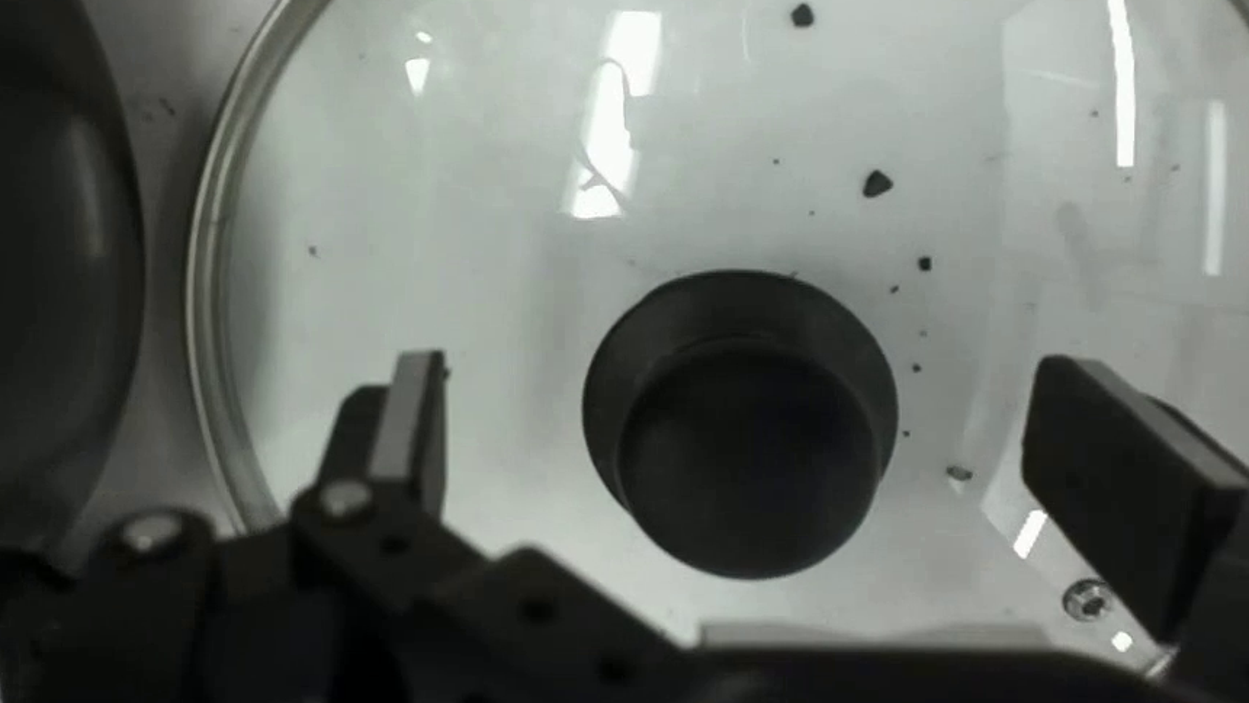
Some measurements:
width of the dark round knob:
6.3 cm
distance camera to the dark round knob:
19.7 cm
